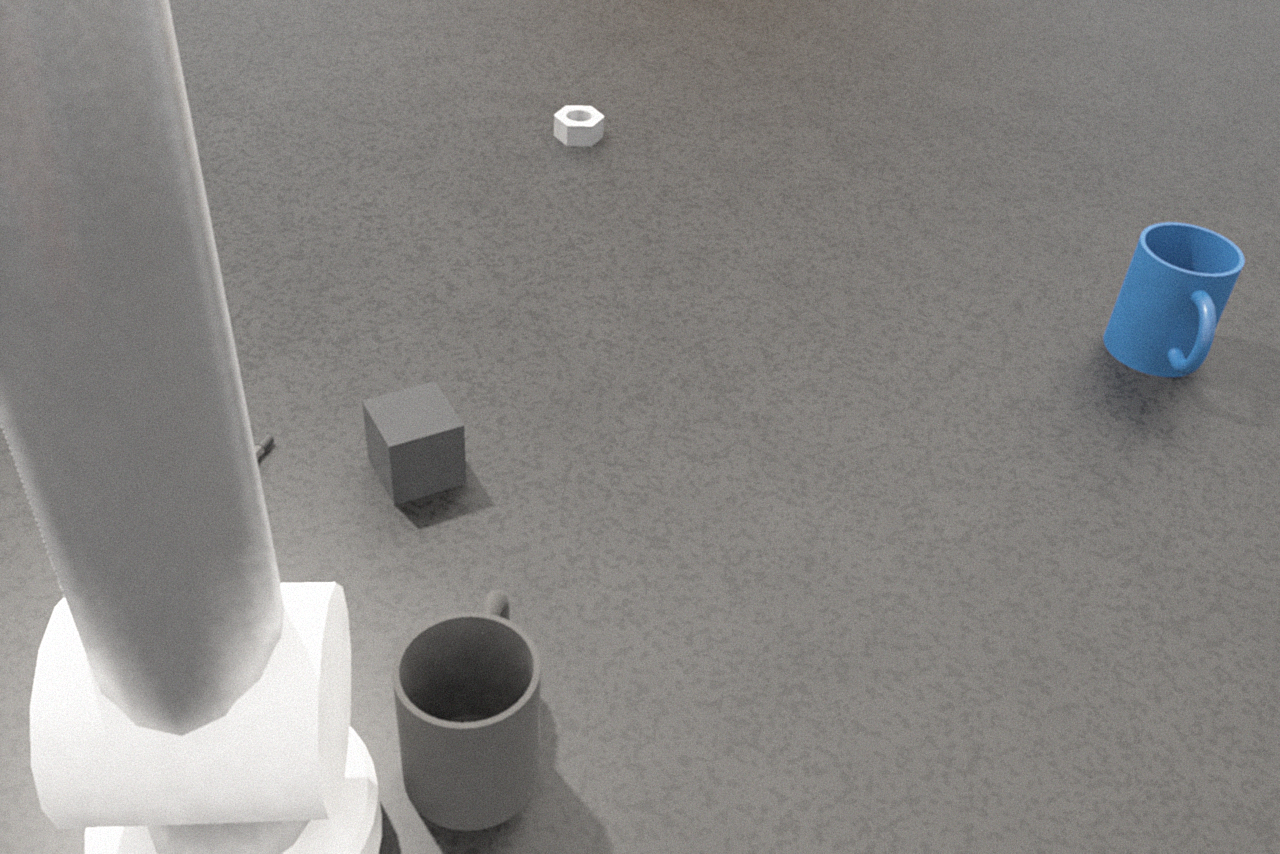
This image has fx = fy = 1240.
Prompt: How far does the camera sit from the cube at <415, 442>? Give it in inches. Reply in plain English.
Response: 29 inches, roughly.

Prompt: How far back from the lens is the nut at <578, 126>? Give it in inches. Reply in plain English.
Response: 43 inches or so.

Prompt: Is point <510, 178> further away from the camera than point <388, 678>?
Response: Yes.

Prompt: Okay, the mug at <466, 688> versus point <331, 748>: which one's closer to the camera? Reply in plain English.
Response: Going with point <331, 748>.

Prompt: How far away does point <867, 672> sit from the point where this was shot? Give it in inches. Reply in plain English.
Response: 26 inches from the camera.

